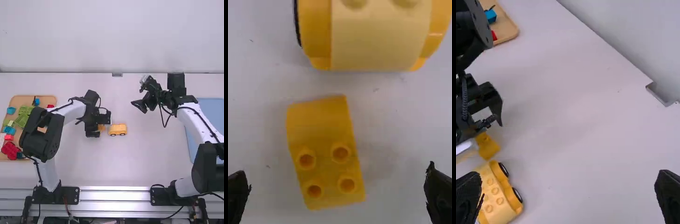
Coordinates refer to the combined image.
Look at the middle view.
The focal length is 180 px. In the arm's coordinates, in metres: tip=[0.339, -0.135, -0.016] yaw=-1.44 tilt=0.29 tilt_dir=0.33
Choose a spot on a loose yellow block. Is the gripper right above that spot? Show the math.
Loose yellow block: at (324, 151)
Going straight down, the gripper lands at: (336, 179)
Gap right in the image ≈ -0.005 m
Gap up in the image ≈ 0.018 m
Image right, in the arm's axes = (cos(yaw), sin(yaw)) = (cos(-1.44), sin(-1.44)) = (0.130, -0.991)
Image up, in the arm's axes = (-sin(yaw), cos(yaw)) = (0.991, 0.130)
Move = gap right · image right + gap up · image up = -0.005 · (0.130, -0.991) + 0.018 · (0.991, 0.130) = (0.017, 0.007) m
Goal = tip + move = (0.339, -0.135) + (0.017, 0.007) = (0.356, -0.128) m
Length of the move = √(0.017² + 0.007²) = 0.018 m
Lined up (within 0.02 m)? 0.018 < 0.02, so yes
